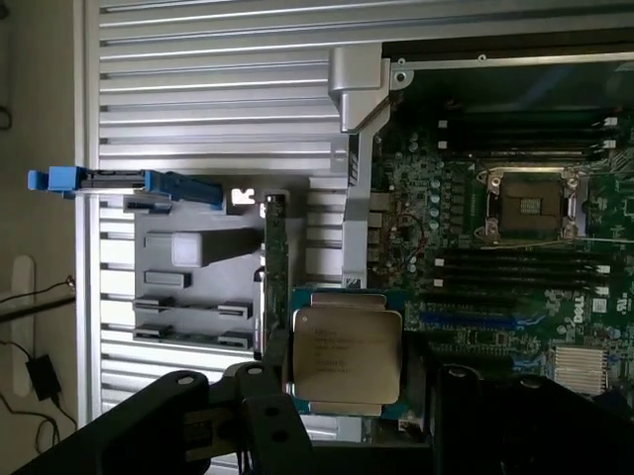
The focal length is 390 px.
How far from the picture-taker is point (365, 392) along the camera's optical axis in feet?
0.444

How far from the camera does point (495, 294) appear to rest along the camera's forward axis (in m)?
0.392

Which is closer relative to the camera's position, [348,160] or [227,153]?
[348,160]

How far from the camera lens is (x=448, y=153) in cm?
39.1

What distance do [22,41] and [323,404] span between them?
1.959 m

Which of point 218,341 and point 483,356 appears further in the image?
point 218,341

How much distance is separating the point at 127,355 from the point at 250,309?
0.194m

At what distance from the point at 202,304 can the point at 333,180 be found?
21.4 centimetres

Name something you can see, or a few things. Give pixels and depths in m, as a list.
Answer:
- socket (527, 205): 0.380 m
- cpu (345, 352): 0.136 m

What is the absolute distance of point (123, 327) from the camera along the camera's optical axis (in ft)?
1.646

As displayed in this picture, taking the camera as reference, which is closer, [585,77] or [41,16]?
[585,77]

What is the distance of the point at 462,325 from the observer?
0.401 m

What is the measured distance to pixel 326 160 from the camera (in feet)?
1.428

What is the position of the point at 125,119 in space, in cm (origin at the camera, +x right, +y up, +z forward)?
(-23.9, 15.4, 48.4)

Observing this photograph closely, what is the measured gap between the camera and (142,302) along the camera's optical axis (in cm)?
45.7

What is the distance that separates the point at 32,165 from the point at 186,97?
1418 mm

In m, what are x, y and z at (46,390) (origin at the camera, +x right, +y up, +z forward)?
(-1.042, -0.573, 1.484)

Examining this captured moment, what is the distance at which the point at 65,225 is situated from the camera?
148.2 centimetres
